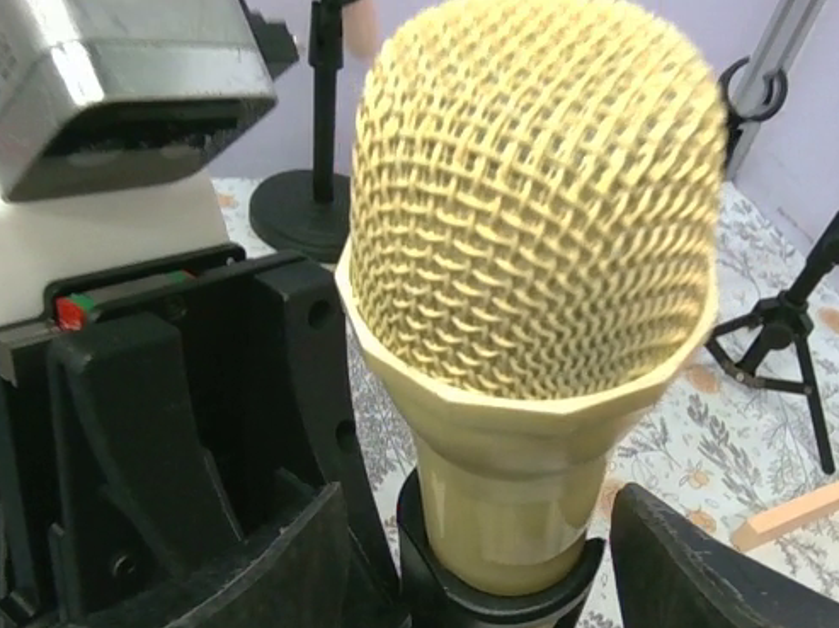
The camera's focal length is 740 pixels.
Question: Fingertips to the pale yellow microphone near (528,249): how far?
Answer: around 0.077m

